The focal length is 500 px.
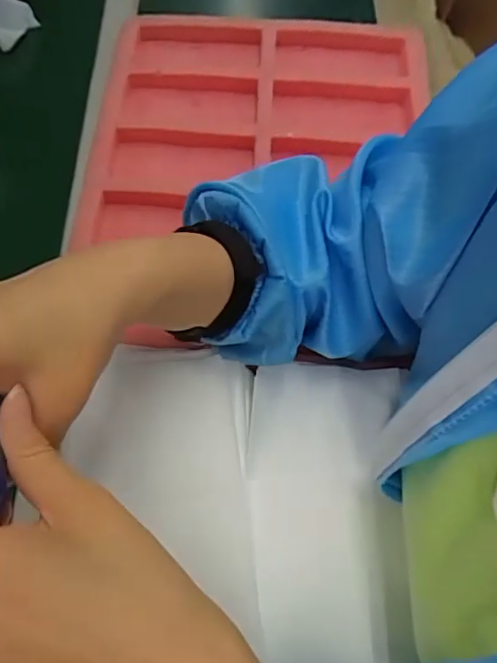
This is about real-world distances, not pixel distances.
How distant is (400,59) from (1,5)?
1.519ft

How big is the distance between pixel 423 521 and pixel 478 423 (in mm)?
77

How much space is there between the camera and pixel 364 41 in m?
0.61

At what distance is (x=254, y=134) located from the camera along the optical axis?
0.53 m

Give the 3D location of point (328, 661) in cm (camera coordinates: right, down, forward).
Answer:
(4.7, 19.7, 28.7)

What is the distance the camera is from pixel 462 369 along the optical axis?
0.765 feet

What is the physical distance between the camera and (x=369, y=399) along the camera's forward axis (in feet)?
1.27

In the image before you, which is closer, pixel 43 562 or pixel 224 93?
pixel 43 562

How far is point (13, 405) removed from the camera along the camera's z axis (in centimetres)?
18.7

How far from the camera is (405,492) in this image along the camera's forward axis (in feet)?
0.96

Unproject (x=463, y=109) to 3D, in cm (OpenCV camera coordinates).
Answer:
(10.3, -10.6, 27.5)

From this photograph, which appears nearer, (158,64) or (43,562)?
(43,562)

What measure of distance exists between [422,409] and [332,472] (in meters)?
0.12

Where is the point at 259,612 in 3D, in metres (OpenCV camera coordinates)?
(0.006, 0.179, 0.304)

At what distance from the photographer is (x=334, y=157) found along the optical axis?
0.53m

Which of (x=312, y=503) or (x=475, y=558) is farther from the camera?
(x=312, y=503)

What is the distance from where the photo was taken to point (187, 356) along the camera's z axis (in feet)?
1.22

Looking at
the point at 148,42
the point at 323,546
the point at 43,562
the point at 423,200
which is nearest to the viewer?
the point at 43,562

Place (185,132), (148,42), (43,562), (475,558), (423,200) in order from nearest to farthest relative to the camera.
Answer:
1. (43,562)
2. (475,558)
3. (423,200)
4. (185,132)
5. (148,42)

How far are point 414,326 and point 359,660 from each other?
0.21 m

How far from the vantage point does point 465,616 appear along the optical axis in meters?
0.24

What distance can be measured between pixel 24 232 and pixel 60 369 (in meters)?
0.50

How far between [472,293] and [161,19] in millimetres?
508
